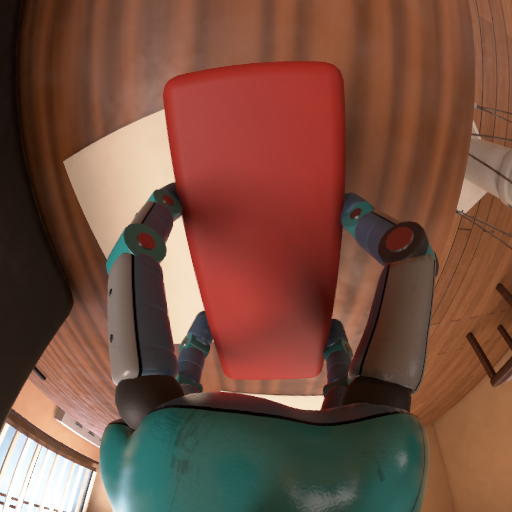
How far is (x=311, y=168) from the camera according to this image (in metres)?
0.08

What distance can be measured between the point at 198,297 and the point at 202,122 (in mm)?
224

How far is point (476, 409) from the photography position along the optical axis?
2029mm

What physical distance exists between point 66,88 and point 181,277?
245 mm

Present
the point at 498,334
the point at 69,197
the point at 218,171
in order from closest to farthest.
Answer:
the point at 218,171, the point at 69,197, the point at 498,334

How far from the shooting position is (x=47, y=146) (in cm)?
17.9

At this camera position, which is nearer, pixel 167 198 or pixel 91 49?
pixel 167 198

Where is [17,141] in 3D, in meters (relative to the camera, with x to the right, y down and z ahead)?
(-0.262, -0.126, 0.153)

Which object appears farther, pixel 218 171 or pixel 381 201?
pixel 381 201

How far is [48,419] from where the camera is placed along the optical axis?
1758 mm

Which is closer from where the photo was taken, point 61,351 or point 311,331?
point 311,331

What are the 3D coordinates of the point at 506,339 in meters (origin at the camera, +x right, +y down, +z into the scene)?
(2.351, 0.784, 1.314)

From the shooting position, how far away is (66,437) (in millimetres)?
1943

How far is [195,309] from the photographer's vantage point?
28.4cm

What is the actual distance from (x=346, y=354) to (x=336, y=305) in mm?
161

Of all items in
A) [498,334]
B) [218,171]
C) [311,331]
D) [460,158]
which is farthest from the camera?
[498,334]

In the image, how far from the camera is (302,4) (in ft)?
0.39

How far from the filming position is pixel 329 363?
121 millimetres

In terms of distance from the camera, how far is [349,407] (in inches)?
1.42

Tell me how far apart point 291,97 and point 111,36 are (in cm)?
20.9

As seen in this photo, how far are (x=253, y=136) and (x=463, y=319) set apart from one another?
2149 millimetres

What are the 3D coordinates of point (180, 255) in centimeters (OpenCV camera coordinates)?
(-7.8, -0.1, 24.4)

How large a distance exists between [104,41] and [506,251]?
208.3 cm
